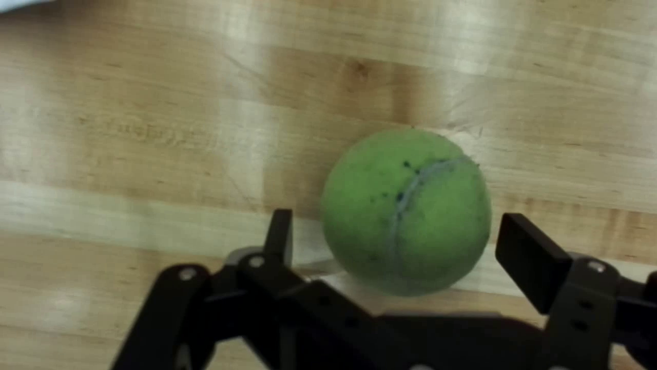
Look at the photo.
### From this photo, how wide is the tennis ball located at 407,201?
2.5 in.

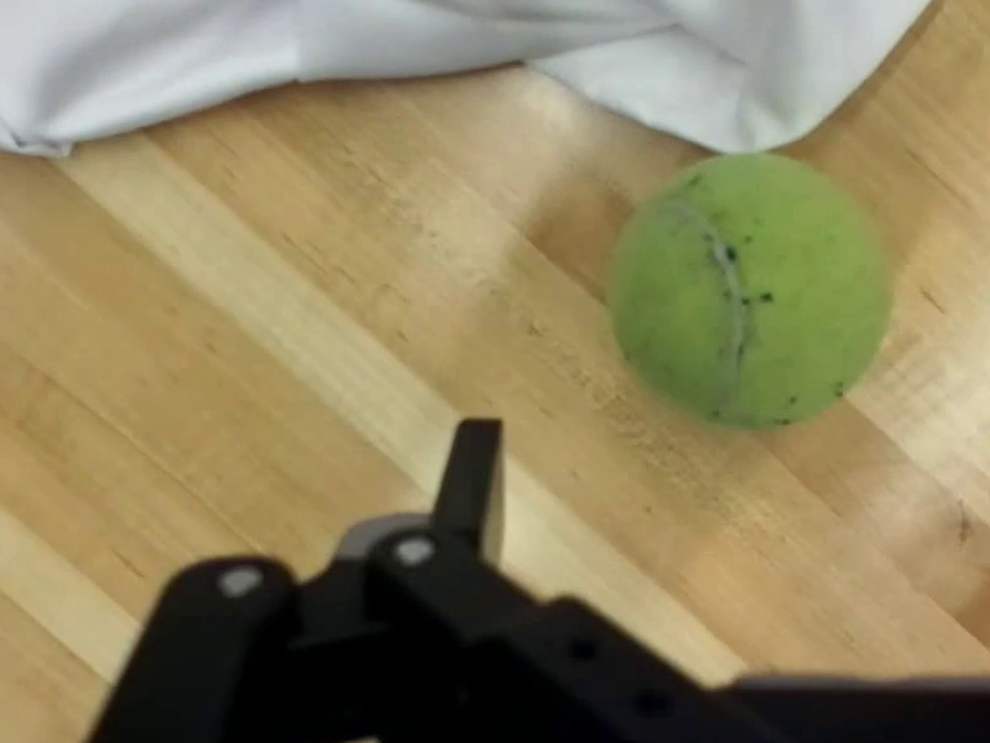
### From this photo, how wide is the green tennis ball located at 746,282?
2.3 in.

